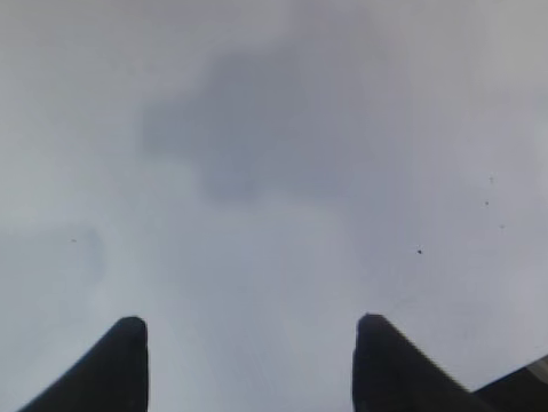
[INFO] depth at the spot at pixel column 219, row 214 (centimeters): 25.1
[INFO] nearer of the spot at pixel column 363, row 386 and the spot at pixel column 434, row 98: spot at pixel column 363, row 386
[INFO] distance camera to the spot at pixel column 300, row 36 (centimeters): 26.1
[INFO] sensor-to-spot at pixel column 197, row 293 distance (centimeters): 24.8
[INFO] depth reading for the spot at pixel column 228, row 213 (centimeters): 25.2
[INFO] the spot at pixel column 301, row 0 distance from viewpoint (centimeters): 26.2
